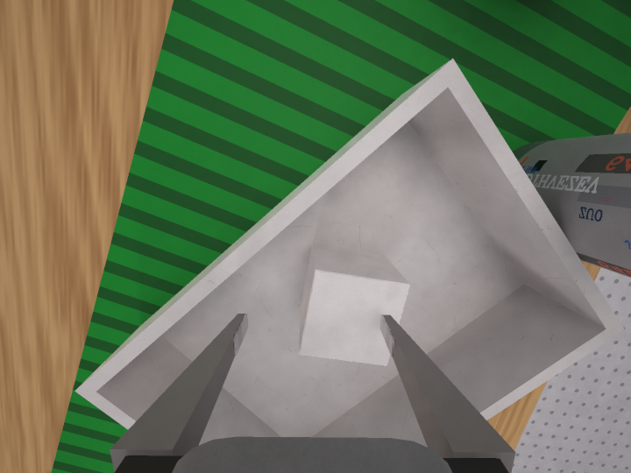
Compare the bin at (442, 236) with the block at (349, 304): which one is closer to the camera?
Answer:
The block sits closer.
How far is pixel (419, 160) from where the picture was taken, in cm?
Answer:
About 18.2cm.
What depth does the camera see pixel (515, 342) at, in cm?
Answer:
Estimated at 17.9cm.
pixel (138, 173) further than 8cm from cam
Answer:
yes
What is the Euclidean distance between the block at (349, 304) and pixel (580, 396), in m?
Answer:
I get 1.494m.
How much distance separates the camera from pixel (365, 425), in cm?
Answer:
It's about 20.8cm away.
